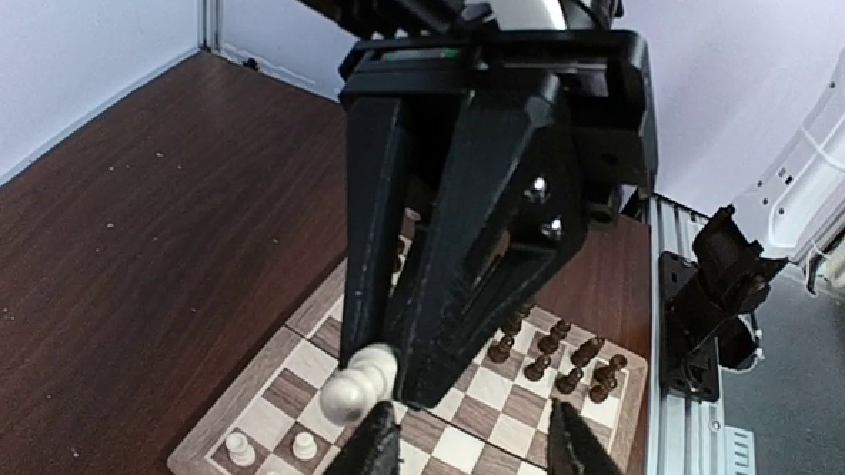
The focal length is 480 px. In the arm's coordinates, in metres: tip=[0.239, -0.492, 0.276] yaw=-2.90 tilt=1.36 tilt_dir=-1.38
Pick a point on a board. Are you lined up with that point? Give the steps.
Board: at (474, 450)
Going straight down, the gripper lands: below the picture
Error right in the picture: about 0.059 m
Error up in the picture: about 0.085 m
Picture right, in the arm's axes = (cos(yaw), sin(yaw)) = (cos(-2.90), sin(-2.90)) = (-0.971, -0.239)
Picture up, in the arm's axes = (-sin(yaw), cos(yaw)) = (0.239, -0.971)
Move = error right * picture right + error up * picture up = 0.059 * (-0.971, -0.239) + 0.085 * (0.239, -0.971) = (-0.037, -0.097) m
New position = tip + move = (0.239, -0.492) + (-0.037, -0.097) = (0.202, -0.589) m
Length of the move = sqrt((-0.037)^2 + (-0.097)^2) = 0.104 m
Lined up (within 0.02 m)? 0.104 >= 0.02, so no
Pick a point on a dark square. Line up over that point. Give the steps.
Dark square: at (290, 392)
Going straight down, the gripper lands: below the picture
Error right in the picture: about -0.077 m
Error up in the picture: about 0.105 m
Picture right, in the arm's axes = (cos(yaw), sin(yaw)) = (cos(-2.90), sin(-2.90)) = (-0.971, -0.239)
Picture up, in the arm's axes = (-sin(yaw), cos(yaw)) = (0.239, -0.971)
Move = error right * picture right + error up * picture up = -0.077 * (-0.971, -0.239) + 0.105 * (0.239, -0.971) = (0.100, -0.084) m
New position = tip + move = (0.239, -0.492) + (0.100, -0.084) = (0.339, -0.576) m
Length of the move = sqrt(0.100^2 + (-0.084)^2) = 0.131 m
Lined up already (within 0.02 m)? 0.131 >= 0.02, so no
